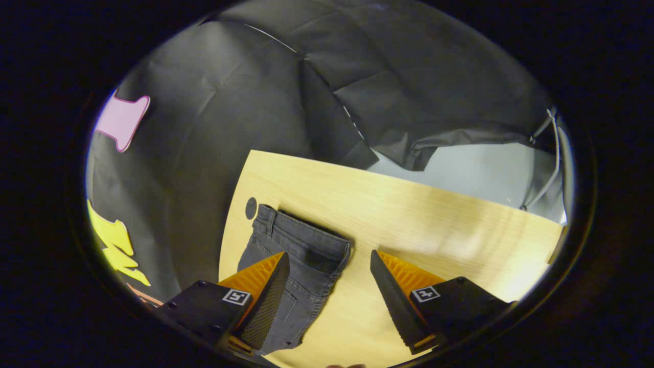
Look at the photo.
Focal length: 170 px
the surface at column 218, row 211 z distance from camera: 43 cm
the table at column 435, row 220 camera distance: 12 cm
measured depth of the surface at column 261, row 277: 9 cm
